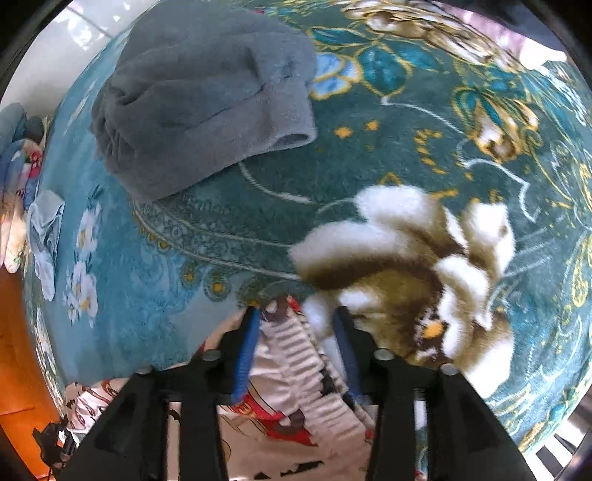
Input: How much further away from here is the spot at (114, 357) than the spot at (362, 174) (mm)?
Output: 59
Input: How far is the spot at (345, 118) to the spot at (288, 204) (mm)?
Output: 69
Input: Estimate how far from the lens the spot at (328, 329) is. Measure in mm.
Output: 123
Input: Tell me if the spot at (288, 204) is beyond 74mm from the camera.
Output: yes
